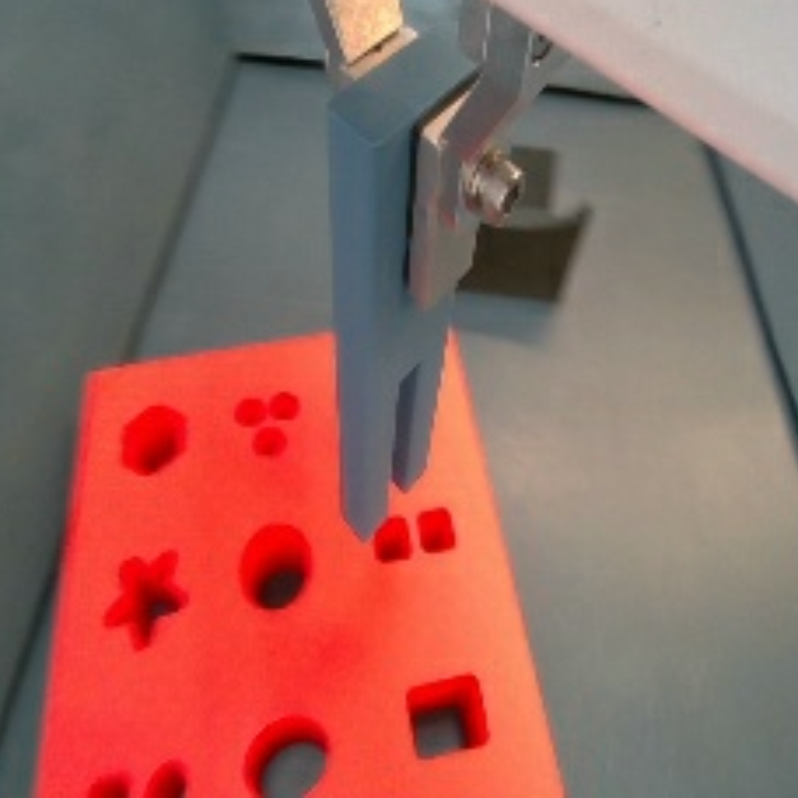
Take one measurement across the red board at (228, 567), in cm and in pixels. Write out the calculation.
Real size: about 23.1 cm
Opposite edges: (64, 567), (505, 567)
Size in pixels = 505 - 64 = 441 px
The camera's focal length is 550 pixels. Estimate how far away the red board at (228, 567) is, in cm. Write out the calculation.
Depth = focal length * real size / size in pixels = 550 * 23.1 / 441 = 28.8 cm
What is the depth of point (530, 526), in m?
0.356
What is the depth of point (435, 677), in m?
0.264
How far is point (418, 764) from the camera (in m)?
0.246
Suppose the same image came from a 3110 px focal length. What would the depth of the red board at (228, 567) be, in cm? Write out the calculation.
Depth = focal length * real size / size in pixels = 3110 * 23.1 / 441 = 162.9 cm
